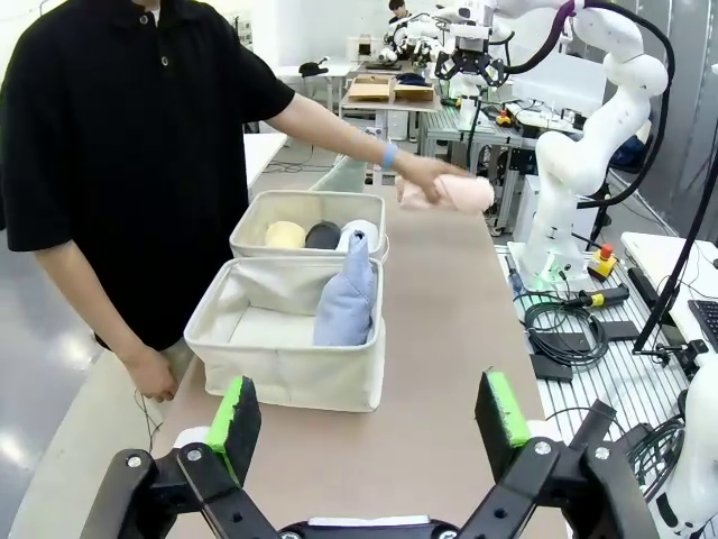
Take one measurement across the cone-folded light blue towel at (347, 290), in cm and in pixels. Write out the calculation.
Actual span: about 7.7 cm
Edges: (326, 287), (375, 294)
Span in the image = sqrt((375 - 326)^2 + (294 - 287)^2) = 49 px
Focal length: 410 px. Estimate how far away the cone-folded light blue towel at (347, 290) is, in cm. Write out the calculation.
Depth = focal length * actual span / span in the image = 410 * 7.7 / 49 = 64.4 cm
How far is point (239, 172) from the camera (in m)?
0.790
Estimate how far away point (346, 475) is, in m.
0.507
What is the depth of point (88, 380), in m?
1.640
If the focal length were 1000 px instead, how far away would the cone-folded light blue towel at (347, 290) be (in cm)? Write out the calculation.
Depth = focal length * actual span / span in the image = 1000 * 7.7 / 49 = 157.1 cm
